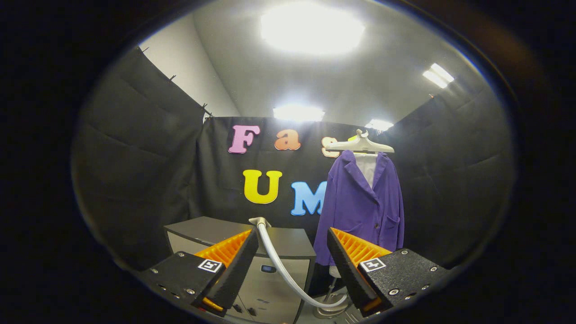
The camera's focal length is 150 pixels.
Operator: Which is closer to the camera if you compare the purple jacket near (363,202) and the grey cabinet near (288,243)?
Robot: grey cabinet
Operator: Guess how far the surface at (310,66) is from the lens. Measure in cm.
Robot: 174.3
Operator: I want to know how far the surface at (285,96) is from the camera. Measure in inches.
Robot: 100.6
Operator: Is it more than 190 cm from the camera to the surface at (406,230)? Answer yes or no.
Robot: no
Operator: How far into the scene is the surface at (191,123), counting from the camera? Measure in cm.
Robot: 98.6
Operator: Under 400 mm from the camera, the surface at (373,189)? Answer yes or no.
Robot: no
